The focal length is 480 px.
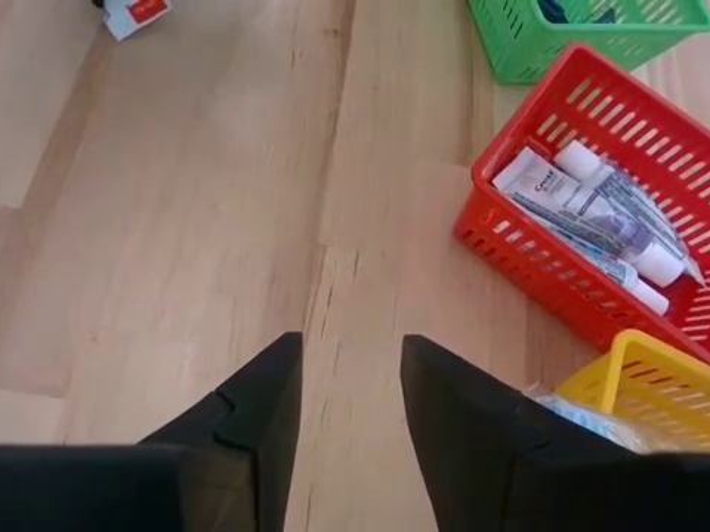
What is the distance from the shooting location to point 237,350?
210mm

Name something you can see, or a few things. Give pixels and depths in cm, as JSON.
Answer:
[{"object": "red slatted plastic basket", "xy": [645, 237], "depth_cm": 25.1}]

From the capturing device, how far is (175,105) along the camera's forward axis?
9.67 inches

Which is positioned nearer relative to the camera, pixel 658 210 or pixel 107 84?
pixel 107 84

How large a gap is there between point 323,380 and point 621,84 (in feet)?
0.67

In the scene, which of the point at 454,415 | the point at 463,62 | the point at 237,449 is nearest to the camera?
the point at 237,449

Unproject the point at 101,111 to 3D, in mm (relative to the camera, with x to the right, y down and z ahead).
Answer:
(-129, -79, 234)

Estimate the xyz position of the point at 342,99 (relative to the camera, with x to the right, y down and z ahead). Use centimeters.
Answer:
(-0.8, -9.4, 27.2)

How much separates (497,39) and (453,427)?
0.911ft

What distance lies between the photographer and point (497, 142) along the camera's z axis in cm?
21.2

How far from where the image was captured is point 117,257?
0.21 metres

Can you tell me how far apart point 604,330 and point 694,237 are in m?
0.10

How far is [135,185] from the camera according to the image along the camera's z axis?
22.5cm

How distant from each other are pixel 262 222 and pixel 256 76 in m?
0.09

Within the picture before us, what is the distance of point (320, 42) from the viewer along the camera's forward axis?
0.28 m

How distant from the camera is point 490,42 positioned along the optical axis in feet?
0.99

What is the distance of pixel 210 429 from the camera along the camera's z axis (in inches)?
2.39
